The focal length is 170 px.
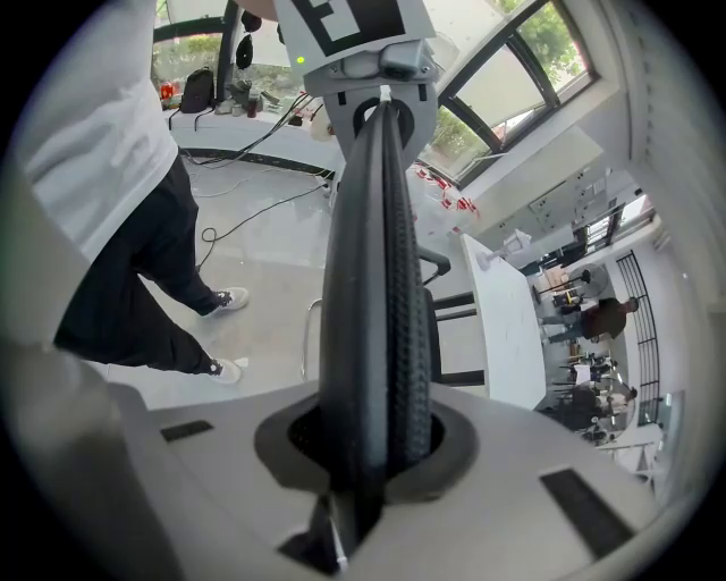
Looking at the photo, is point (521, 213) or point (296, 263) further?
point (521, 213)

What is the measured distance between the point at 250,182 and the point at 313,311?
1.10m

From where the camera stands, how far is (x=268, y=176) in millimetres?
1088

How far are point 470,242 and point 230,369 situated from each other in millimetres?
1226

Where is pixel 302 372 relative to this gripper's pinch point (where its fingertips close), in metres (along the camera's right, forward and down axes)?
(-0.358, 0.724, 0.401)

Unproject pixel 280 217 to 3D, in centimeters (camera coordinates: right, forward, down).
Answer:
(-61.3, 104.6, -48.8)

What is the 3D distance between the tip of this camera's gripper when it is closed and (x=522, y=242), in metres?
0.59

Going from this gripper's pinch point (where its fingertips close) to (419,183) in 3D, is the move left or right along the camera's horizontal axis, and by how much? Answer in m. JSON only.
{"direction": "right", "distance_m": 0.405}

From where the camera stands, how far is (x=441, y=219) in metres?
1.29

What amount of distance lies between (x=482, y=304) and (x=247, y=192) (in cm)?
152.6

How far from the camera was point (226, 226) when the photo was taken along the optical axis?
0.87m

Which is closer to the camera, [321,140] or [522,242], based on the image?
[522,242]

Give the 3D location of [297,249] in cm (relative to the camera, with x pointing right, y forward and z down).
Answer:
(-46.7, 103.9, -25.4)

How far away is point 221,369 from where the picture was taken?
652 millimetres

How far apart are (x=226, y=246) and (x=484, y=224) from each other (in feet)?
7.18

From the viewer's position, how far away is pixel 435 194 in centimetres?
126.1

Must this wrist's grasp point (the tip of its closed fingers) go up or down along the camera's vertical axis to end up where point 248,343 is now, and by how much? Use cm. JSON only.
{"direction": "down", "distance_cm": 23.4}

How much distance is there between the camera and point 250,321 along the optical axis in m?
0.80

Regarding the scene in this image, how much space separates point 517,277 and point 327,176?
5.211ft

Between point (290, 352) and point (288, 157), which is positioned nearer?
point (290, 352)

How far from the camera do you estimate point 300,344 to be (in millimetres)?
878

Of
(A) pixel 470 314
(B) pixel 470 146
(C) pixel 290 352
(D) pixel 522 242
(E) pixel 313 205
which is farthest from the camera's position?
(B) pixel 470 146

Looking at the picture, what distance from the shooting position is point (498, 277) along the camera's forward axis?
0.60 m

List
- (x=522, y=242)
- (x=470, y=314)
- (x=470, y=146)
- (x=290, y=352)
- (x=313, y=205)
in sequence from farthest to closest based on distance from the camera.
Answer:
1. (x=470, y=146)
2. (x=313, y=205)
3. (x=470, y=314)
4. (x=290, y=352)
5. (x=522, y=242)

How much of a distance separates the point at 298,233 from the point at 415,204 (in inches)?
38.14

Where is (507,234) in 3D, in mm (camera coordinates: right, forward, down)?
(1506, 1533, -594)

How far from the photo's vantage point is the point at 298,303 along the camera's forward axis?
37.27 inches
